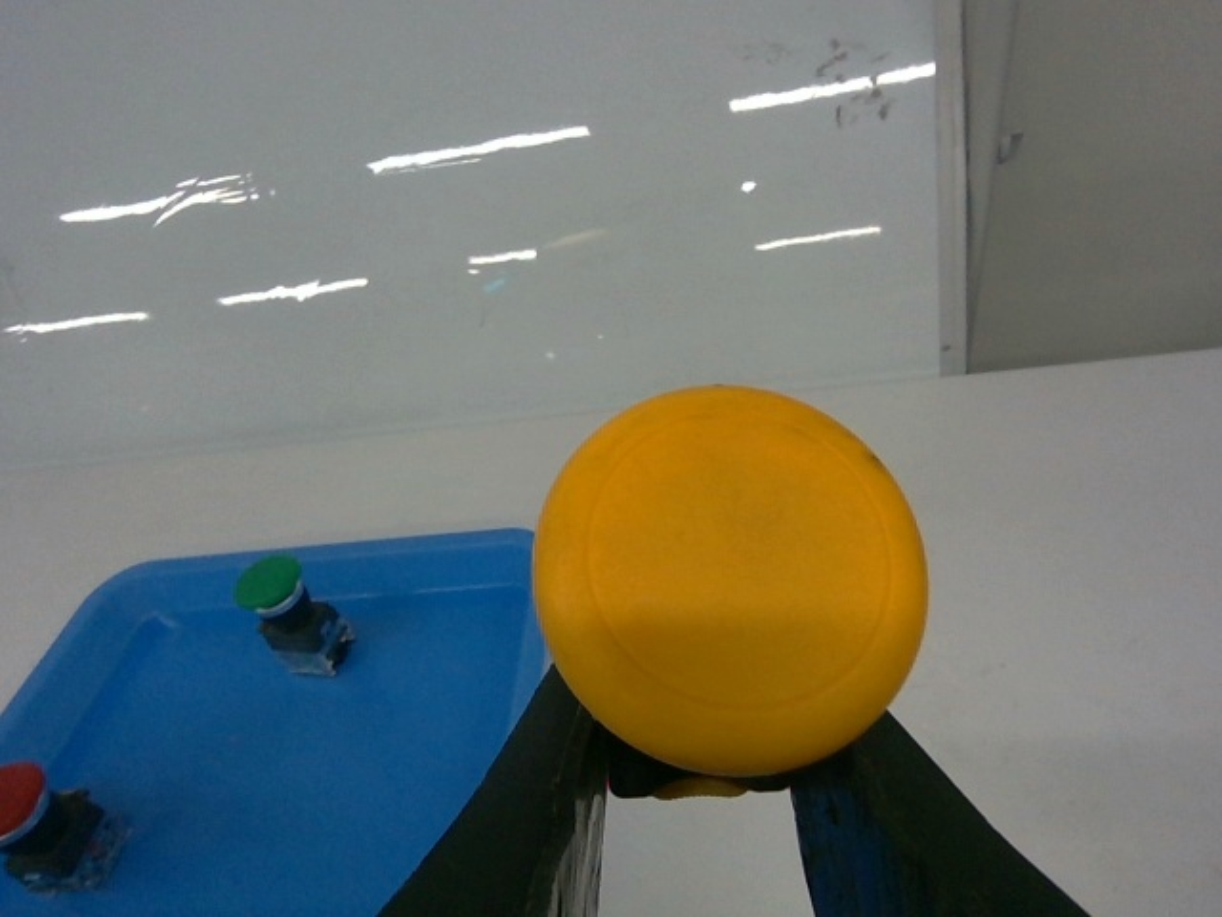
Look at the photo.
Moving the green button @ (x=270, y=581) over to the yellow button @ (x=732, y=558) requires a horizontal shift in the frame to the right.
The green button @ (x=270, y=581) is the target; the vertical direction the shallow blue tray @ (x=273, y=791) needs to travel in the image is up.
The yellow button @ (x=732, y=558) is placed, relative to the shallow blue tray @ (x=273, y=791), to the right in this shot.
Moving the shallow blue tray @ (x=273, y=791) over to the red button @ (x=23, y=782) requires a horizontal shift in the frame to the left.
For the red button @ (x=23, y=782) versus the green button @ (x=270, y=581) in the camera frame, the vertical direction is down.
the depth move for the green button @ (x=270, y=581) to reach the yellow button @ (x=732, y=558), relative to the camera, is closer
